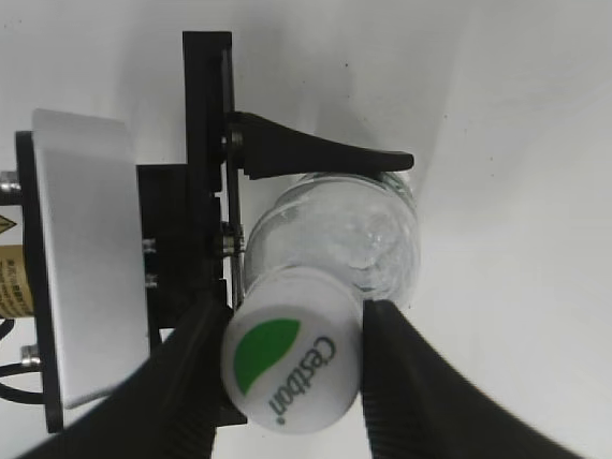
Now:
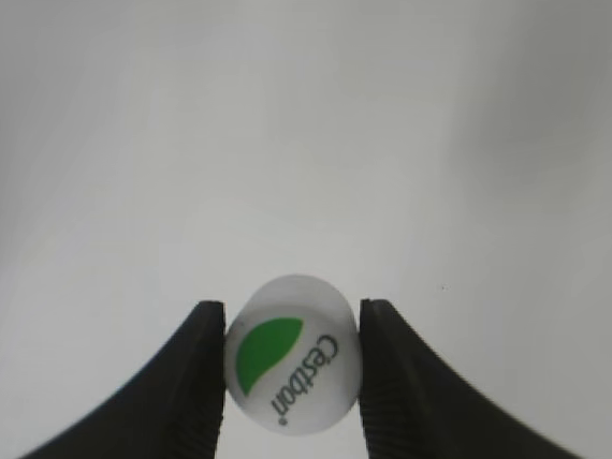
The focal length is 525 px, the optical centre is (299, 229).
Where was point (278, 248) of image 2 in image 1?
out of view
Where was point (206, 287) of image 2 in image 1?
out of view
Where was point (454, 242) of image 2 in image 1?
out of view
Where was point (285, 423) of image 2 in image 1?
moved
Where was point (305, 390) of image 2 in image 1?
moved
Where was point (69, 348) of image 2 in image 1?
[591, 257]
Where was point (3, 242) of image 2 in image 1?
[550, 154]
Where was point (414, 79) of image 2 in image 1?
out of view
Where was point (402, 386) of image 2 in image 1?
on the gripper
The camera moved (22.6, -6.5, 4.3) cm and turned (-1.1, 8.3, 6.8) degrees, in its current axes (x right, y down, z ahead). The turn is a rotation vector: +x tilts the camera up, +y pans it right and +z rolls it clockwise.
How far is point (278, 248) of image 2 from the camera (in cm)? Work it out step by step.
Same point in image 1: out of view, so can't triangulate
Estimated depth ≈ 24.2 cm
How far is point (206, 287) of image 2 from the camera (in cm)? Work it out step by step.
Same point in image 1: out of view, so can't triangulate
Estimated depth ≈ 24.7 cm
